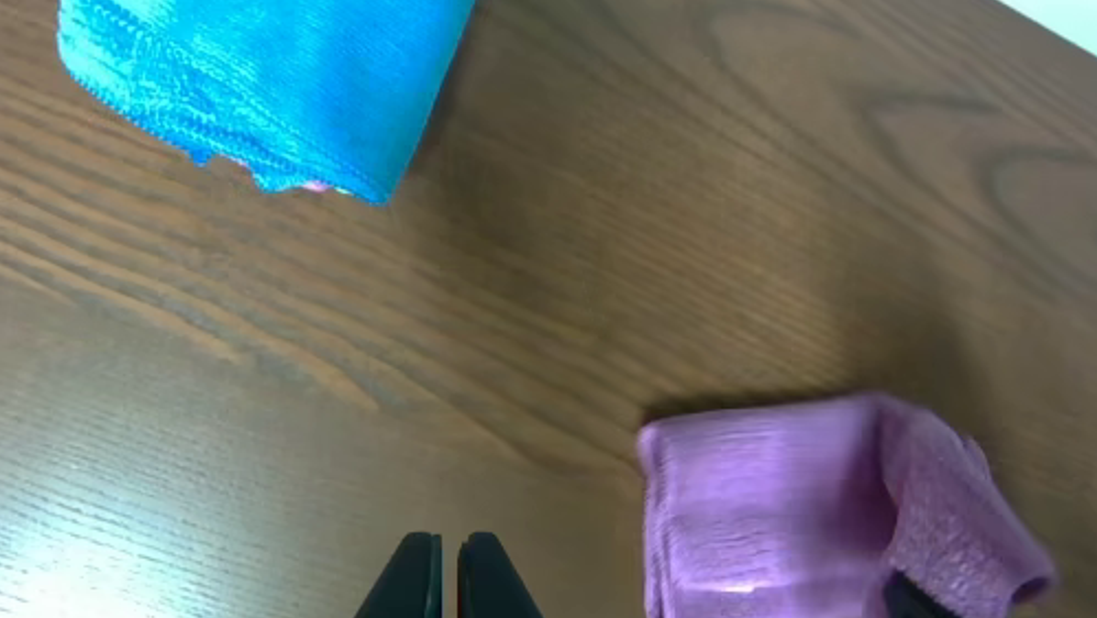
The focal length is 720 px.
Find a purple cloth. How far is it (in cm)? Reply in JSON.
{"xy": [823, 495], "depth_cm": 37.2}
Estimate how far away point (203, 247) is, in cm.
31.6
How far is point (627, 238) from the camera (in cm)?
36.4
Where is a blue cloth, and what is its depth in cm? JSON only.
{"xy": [260, 29], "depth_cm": 23.8}
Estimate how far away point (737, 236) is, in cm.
38.0
